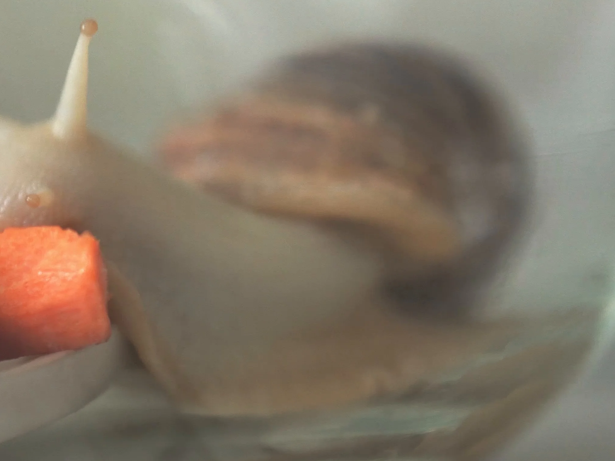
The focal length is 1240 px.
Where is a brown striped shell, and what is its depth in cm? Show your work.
Pixel: (372, 161)
Edges: (177, 126), (525, 203)
Apparent size = √((525 - 177)² + (203 - 126)²) = 356 px
Physical size ≈ 4.9 cm
Distance = focal length × physical size / apparent size = 1240 × 4.9 / 356 = 17.1 cm
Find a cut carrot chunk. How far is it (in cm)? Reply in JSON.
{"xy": [14, 283], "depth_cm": 14.6}
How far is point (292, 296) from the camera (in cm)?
17.2
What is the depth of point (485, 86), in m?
0.163
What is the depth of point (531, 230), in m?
0.158
